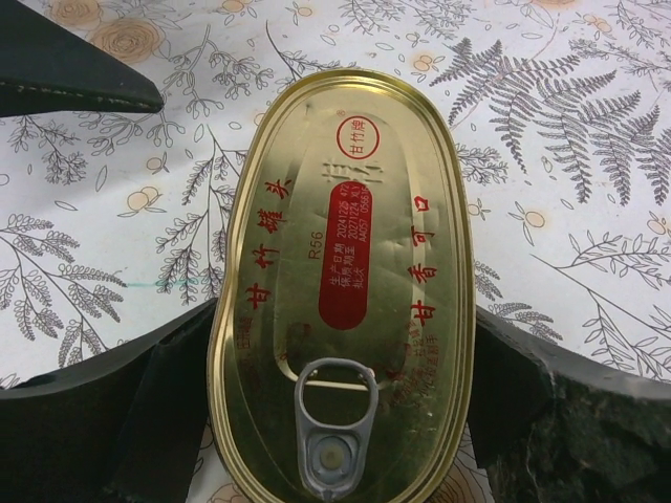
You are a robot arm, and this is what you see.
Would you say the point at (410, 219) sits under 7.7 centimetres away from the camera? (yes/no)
no
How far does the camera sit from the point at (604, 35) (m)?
approx. 0.244 metres
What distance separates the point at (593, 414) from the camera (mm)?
approx. 65 millimetres
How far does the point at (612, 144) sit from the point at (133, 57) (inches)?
approx. 9.8 inches
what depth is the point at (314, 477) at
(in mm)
approx. 94 millimetres
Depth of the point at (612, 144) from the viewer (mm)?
approx. 203 millimetres
